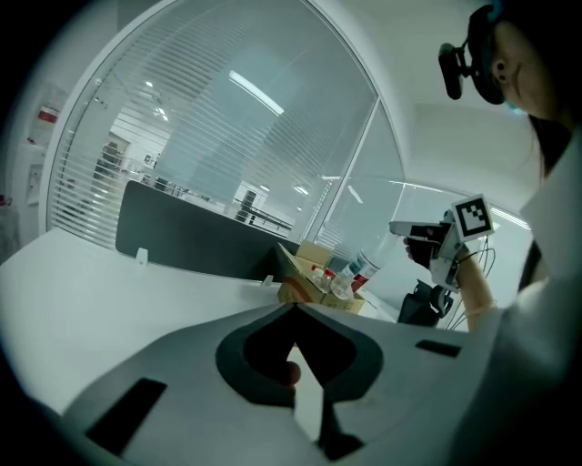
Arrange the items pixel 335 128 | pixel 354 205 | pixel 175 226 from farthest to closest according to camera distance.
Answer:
1. pixel 354 205
2. pixel 335 128
3. pixel 175 226

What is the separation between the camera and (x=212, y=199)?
0.479 m

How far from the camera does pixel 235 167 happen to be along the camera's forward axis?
0.488m

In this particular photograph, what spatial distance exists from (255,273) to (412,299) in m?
1.207

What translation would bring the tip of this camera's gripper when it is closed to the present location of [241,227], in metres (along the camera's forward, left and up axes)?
(0.401, 0.205, 0.080)

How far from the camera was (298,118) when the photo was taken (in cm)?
52.9

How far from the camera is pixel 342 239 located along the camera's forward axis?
3.353 feet

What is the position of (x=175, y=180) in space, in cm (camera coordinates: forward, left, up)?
(37.7, 40.7, 18.7)

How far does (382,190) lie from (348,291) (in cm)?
133.0

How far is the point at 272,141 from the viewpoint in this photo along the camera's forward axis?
1.705 ft

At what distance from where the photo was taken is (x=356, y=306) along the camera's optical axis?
0.388 m

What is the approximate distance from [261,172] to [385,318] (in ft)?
4.374

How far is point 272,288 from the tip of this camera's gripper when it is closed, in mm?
601

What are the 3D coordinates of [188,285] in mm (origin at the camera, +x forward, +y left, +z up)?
(380, 348, -173)

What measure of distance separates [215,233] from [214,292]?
0.211 metres

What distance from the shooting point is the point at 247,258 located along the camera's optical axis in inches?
22.52

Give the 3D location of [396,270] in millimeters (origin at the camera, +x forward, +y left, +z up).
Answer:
(1436, -1282, -458)

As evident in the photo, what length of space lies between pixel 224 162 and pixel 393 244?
0.593 meters

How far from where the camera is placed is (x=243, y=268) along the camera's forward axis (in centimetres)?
57.4

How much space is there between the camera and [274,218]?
0.661m

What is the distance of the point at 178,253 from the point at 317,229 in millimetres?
699

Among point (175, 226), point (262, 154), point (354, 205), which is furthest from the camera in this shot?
point (354, 205)

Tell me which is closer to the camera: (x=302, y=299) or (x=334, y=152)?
(x=302, y=299)

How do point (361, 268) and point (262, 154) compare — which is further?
point (262, 154)

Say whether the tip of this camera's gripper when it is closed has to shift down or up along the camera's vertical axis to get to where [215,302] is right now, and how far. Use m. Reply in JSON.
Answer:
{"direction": "down", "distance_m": 0.170}

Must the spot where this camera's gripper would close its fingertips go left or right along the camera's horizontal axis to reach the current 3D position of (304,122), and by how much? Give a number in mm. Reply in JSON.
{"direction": "right", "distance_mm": 48}

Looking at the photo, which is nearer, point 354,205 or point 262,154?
point 262,154
